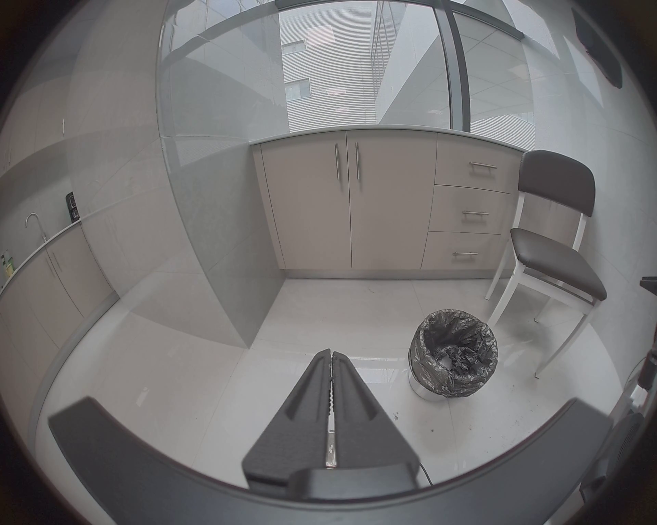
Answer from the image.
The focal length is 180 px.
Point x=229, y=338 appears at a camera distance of 65.1 centimeters.
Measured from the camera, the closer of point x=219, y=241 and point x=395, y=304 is point x=219, y=241.
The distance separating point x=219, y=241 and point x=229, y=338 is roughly 41.3 centimeters.
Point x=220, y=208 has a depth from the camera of 52.8 centimeters.
